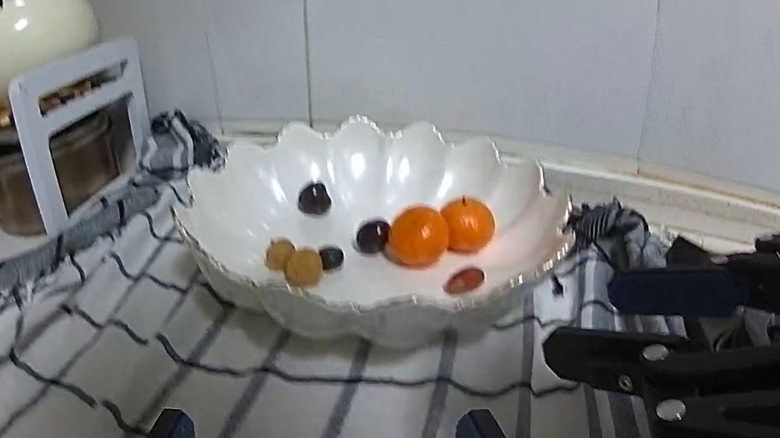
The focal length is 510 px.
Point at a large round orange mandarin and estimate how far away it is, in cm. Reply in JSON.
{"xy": [419, 235], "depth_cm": 35.5}
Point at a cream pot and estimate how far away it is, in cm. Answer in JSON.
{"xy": [21, 22], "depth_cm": 36.0}
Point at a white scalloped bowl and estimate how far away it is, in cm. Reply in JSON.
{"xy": [245, 205], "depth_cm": 40.9}
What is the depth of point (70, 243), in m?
0.402
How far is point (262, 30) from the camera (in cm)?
46.0
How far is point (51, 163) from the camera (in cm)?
38.4
